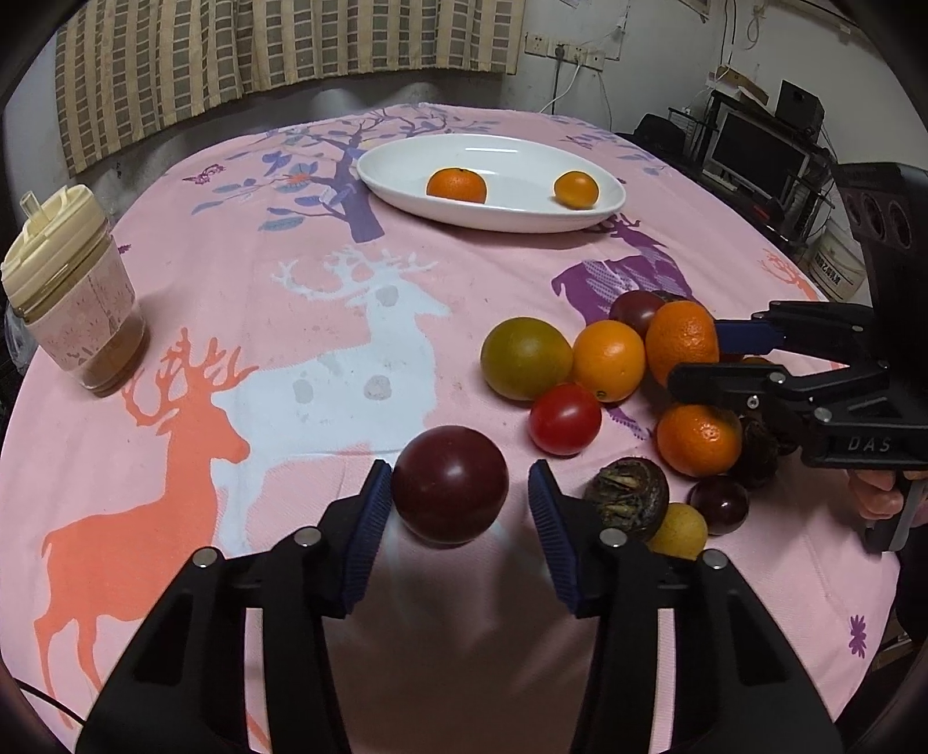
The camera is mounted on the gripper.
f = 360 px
If this photo were mirrored horizontally, would the orange near (678, 339) appear to the right or left of the dark red plum?

left

With y measured upward from the image's bottom edge, which of the dark red plum or the orange near (678, 339) comes first when sorting by y ascending?

the dark red plum

With x counting up from the image's left edge, would assigning the orange near (678, 339)'s x to the dark red plum by mistake give an x that is too small or too large?

too large

Scanning upward from the bottom edge of the image, which of the dark red plum or the green-yellow tomato near (525, 359) do you hit first?

the dark red plum

